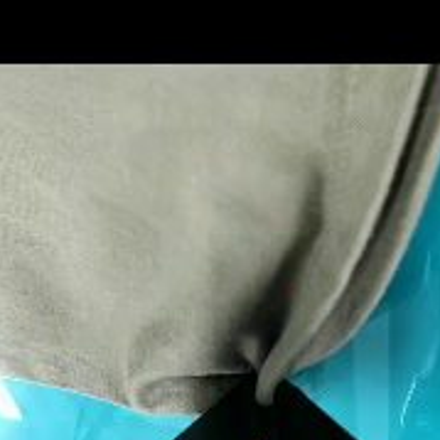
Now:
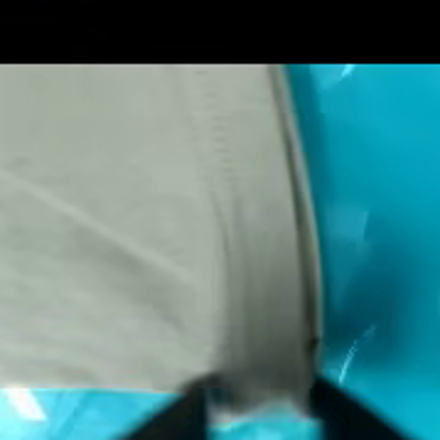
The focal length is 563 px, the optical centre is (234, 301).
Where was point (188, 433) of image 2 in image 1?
on the gripper
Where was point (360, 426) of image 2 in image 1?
on the gripper
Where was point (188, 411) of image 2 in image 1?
on the gripper
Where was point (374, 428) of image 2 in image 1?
on the gripper
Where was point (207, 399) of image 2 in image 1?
on the gripper
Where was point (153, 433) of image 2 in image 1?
on the gripper
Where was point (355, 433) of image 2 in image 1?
on the gripper
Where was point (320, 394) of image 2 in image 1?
on the gripper
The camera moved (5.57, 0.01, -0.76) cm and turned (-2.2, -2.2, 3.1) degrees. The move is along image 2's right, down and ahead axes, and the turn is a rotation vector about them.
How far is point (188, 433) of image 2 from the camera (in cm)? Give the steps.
Same point in image 1: it moves with the camera, so can't triangulate
Depth ≈ 12.4 cm
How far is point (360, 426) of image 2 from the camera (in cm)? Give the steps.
Same point in image 1: it moves with the camera, so can't triangulate
Depth ≈ 12.5 cm
